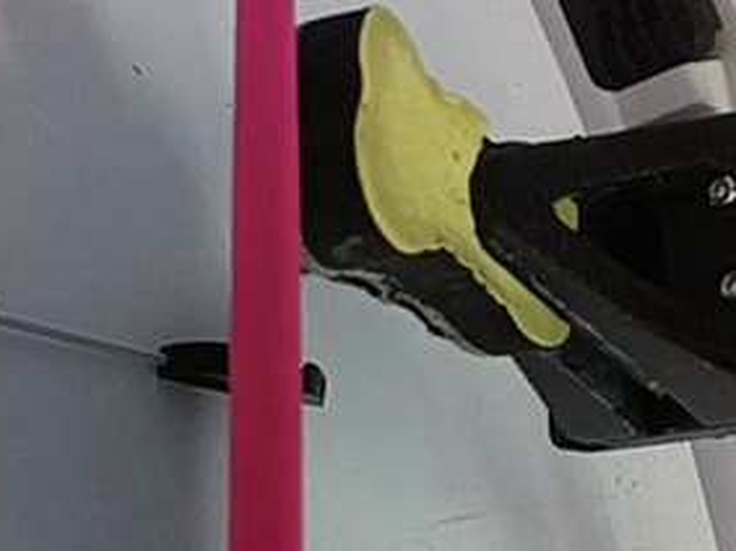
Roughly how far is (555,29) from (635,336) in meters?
0.69

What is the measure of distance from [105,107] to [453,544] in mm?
280

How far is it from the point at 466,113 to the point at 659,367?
63 millimetres

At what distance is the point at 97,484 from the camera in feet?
1.02

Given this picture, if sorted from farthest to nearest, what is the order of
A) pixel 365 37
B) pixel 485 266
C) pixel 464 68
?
1. pixel 464 68
2. pixel 485 266
3. pixel 365 37

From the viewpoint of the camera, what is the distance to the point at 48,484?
29.5 centimetres

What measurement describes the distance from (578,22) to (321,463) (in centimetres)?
24.3

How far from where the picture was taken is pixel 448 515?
45.5 cm

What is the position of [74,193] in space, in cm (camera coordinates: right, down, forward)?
(-11.8, -3.4, 34.4)

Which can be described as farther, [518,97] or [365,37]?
[518,97]

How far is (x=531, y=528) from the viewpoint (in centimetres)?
51.0

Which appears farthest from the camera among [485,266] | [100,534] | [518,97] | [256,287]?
[518,97]

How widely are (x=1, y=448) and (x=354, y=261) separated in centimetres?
20.7

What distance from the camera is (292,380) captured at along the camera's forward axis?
76mm

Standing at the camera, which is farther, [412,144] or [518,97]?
[518,97]

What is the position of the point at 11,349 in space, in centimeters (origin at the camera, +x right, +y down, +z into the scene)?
(-12.8, 2.6, 30.1)

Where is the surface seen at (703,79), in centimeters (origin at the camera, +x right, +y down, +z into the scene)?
(8.5, -5.0, 21.2)

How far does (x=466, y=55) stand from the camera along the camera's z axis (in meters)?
0.63

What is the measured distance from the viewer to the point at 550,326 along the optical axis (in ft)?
0.52

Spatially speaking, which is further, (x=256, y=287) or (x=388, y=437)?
(x=388, y=437)

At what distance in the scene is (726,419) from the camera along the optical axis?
17.4 centimetres

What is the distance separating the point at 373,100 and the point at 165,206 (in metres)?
0.27

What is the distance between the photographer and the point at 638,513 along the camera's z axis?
0.62 metres
